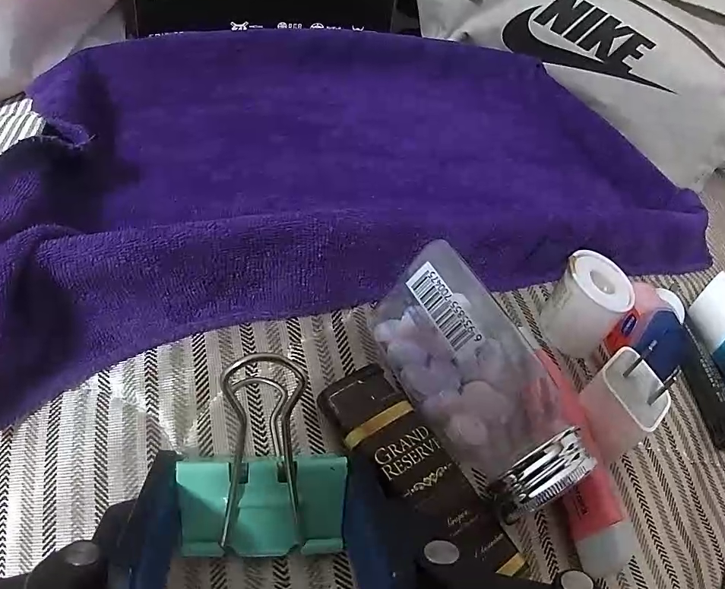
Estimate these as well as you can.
What depth would a depth sensor at the camera report for point column 123, row 261? Answer in a sentence.
Answer: It's roughly 11.8 cm from the lens.
Say whether point column 565, row 345 is located less than 8 cm from the camera that shot this. (Y/N)
Answer: N.
Can you tell how far point column 96, row 223 is from the camera? Answer in a sentence.
Answer: I'd estimate 16.3 cm.
How far back from the lens is point column 362, row 391? Tell me briefly.
Answer: 13.4 cm or so.
Estimate depth: point column 11, row 427. Answer in a sentence.
Answer: It's about 10.8 cm away.
If I'm looking through this camera, how far away is point column 204, row 406? Tell me briefly.
Answer: Around 12.9 cm.
What's the length of the vector from point column 11, row 427 to point column 96, row 223? Answer in a sentence.
Answer: I get 8.9 cm.
Does the gap between the lens and point column 78, row 238 exceed 20 cm? (Y/N)
Answer: N.
